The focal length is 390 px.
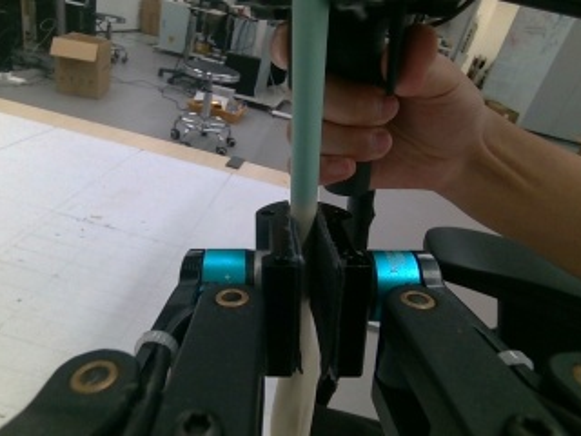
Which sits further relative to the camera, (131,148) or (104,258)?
(131,148)

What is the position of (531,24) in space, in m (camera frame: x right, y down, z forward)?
(2.354, -1.903, 4.022)

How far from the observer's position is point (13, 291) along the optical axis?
9.98 inches

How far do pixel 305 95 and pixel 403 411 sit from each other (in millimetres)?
65

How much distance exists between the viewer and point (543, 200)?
0.239 m

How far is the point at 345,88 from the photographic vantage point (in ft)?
0.569

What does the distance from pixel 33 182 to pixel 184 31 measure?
3.870m

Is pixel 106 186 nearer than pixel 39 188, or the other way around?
pixel 39 188

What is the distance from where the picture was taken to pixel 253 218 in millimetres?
429

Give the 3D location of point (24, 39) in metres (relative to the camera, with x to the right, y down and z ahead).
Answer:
(-2.054, -1.384, 2.855)

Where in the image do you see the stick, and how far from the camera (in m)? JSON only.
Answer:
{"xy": [309, 109], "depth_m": 0.086}

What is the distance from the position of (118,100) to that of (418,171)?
9.563ft

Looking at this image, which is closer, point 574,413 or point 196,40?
point 574,413

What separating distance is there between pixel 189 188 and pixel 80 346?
250mm

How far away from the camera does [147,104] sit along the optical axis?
2780 millimetres

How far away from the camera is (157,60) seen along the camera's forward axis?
377.9 cm

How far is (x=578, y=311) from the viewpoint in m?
0.347

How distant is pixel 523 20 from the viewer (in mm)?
4042
